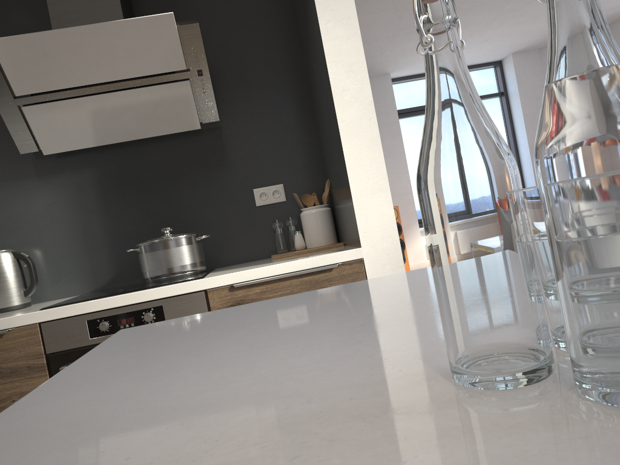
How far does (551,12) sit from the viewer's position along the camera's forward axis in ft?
0.94

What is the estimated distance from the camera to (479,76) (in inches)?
344

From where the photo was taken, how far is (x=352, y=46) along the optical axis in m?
2.03

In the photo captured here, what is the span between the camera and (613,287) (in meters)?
0.26

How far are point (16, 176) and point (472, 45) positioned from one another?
6.59 m

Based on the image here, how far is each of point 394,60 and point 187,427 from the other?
25.1 ft

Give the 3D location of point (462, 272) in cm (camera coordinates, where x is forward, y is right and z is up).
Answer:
(33, 9, -2)

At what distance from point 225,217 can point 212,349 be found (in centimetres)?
199

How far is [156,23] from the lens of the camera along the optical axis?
217 centimetres

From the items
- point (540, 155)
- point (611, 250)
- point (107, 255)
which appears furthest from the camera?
point (107, 255)

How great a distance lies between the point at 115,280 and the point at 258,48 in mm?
1301

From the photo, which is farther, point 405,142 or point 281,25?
point 405,142

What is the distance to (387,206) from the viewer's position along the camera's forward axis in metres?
2.04

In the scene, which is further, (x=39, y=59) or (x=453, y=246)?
(x=39, y=59)

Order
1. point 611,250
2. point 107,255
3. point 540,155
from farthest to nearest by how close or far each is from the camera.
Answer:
point 107,255 → point 540,155 → point 611,250

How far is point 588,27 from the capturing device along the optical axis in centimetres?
27

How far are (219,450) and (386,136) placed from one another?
26.4 feet

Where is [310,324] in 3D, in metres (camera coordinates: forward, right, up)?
(0.66, 0.00, -0.11)

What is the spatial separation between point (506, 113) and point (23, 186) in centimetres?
788

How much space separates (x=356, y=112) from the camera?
2034 millimetres

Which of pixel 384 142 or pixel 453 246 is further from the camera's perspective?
pixel 384 142

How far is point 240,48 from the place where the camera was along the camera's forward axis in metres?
2.59

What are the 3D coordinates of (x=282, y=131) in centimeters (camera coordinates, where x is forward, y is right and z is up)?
(261, -13, 49)
